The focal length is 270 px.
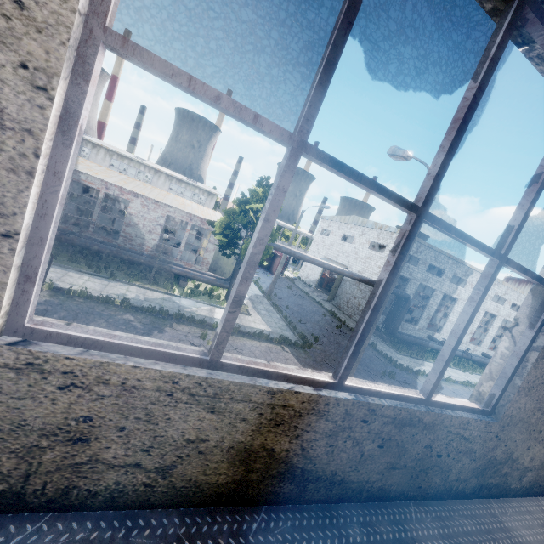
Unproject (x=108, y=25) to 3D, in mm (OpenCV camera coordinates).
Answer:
(-633, -955, 1052)

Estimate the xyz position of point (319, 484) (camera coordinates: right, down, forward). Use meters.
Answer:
(0.35, 1.57, 2.01)

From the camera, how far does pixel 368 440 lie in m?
2.05

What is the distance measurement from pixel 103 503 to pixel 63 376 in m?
0.83

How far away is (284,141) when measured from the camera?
134 cm

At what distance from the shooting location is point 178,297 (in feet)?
57.2

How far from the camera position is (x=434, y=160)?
1712mm

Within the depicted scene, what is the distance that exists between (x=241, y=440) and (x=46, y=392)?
1.07 meters

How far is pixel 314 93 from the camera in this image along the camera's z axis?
1325 millimetres

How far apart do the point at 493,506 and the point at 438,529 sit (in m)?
1.10

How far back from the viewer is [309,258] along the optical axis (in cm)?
2197

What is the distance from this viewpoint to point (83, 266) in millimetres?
16281

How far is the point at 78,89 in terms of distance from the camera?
1.06 metres

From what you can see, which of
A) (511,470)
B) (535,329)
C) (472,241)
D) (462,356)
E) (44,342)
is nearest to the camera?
(44,342)

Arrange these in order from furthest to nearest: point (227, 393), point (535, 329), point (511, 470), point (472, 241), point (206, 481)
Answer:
point (511, 470), point (535, 329), point (472, 241), point (206, 481), point (227, 393)

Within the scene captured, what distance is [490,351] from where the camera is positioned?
132ft

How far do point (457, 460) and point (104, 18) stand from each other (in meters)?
3.87

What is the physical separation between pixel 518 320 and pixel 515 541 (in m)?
2.01

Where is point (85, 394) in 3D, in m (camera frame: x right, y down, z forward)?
(-0.90, 0.59, 1.31)

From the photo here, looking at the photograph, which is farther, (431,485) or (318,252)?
(318,252)

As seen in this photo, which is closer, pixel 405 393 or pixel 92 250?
pixel 405 393

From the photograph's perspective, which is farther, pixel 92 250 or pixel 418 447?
pixel 92 250

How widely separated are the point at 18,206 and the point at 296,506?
2.46 meters
